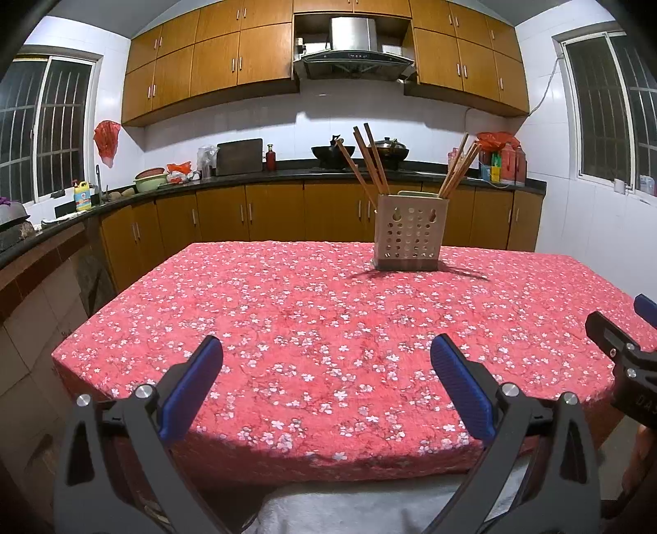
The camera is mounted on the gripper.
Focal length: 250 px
Can you tell how far the red floral cloth @ (x=311, y=328) is from the camera in inches? Roughly is fine.
approx. 12 inches
Need depth of the beige perforated utensil holder @ (x=408, y=231) from the camera. (in inches) Roughly is fine.
approx. 18 inches
what depth is pixel (x=287, y=395) at
(in inches) Roughly is fine.
approx. 8 inches
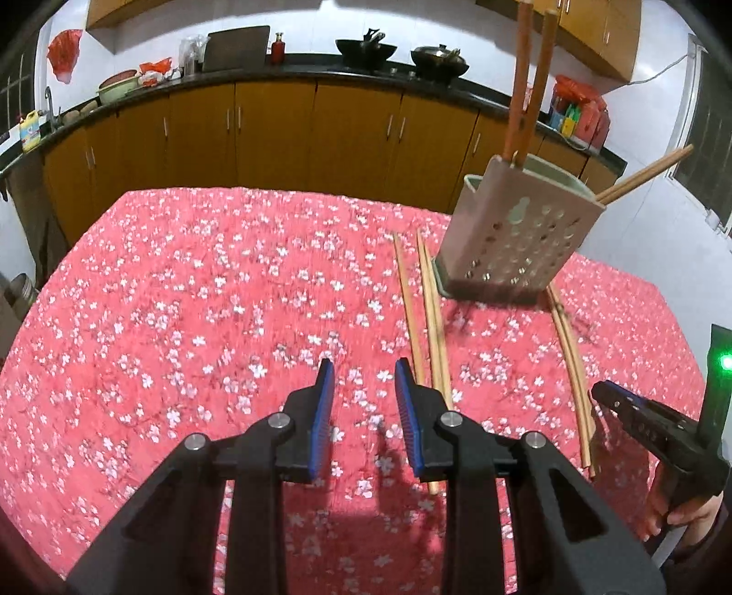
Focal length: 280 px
Can you tell how far the perforated utensil holder @ (x=508, y=242) is from the camera in inches? Roughly is fine.
approx. 9 inches
Need depth of pixel (x=409, y=242) from the camera. (in inches) Roughly is fine.
approx. 13 inches
what depth is pixel (x=363, y=209) at
(in inches) Roughly is fine.
approx. 14 inches
